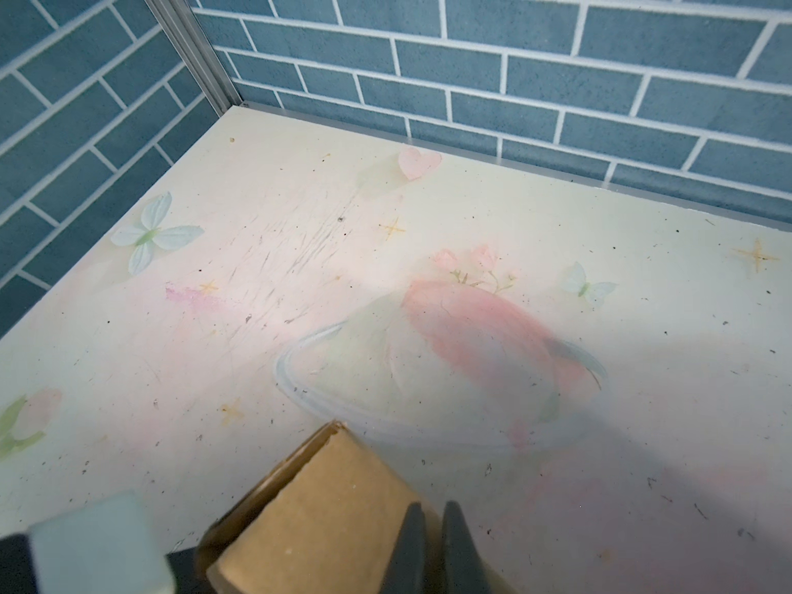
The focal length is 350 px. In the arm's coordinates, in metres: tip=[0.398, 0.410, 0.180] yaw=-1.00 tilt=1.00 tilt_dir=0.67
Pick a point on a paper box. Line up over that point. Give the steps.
Paper box: at (322, 512)
Going straight down, the gripper lands at: (461, 530)
Error right in the image ≈ -0.031 m
Error up in the image ≈ 0.002 m
Image right, in the arm's axes = (cos(yaw), sin(yaw)) = (cos(-1.00), sin(-1.00)) = (0.540, -0.841)
Image up, in the arm's axes = (-sin(yaw), cos(yaw)) = (0.841, 0.540)
Move = error right * image right + error up * image up = -0.031 * (0.540, -0.841) + 0.002 * (0.841, 0.540) = (-0.015, 0.027) m
New position = tip + move = (0.398, 0.410) + (-0.015, 0.027) = (0.383, 0.437) m
Length of the move = sqrt((-0.015)^2 + 0.027^2) = 0.031 m
Lined up already (within 0.02 m)? 0.031 >= 0.02, so no
